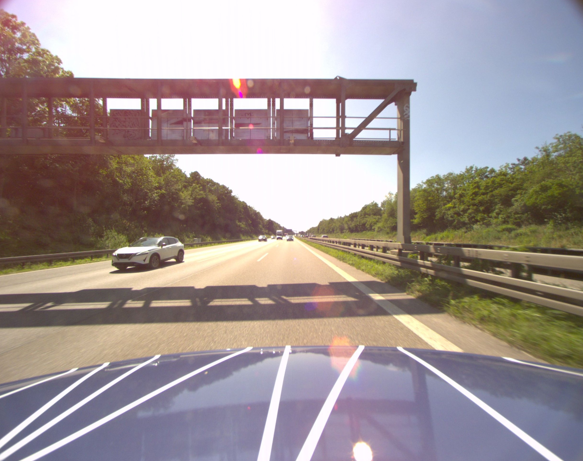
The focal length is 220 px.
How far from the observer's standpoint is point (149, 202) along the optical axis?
34.7 metres

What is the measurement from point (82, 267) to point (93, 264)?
191 cm

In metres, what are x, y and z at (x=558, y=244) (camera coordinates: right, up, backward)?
(25.82, -1.43, -21.50)

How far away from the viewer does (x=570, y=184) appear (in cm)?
2384

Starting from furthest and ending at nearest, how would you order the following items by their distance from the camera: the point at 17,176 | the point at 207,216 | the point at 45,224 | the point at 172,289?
1. the point at 207,216
2. the point at 17,176
3. the point at 45,224
4. the point at 172,289

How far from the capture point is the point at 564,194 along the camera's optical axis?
23.6 m

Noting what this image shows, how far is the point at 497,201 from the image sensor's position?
33.4 m

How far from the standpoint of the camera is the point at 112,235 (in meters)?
22.7

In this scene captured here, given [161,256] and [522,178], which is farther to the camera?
[522,178]

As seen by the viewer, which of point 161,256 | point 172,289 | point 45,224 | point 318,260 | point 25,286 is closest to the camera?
point 172,289

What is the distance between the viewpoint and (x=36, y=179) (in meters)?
20.9

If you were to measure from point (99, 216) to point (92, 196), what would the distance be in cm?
240

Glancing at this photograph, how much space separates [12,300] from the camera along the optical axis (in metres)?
5.99

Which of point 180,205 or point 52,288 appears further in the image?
point 180,205

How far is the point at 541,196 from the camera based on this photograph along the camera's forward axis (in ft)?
80.7

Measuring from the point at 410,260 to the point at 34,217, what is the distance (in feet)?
95.0

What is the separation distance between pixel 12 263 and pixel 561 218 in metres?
46.9

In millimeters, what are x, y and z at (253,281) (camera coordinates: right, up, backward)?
(-1406, -1861, -7799)

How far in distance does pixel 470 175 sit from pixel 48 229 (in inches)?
2587

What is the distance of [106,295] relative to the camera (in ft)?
20.4

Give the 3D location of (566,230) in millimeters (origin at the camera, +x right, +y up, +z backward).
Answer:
(28977, -55, -23443)

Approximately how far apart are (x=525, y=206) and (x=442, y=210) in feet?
46.6

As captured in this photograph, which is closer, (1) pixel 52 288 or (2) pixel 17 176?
(1) pixel 52 288
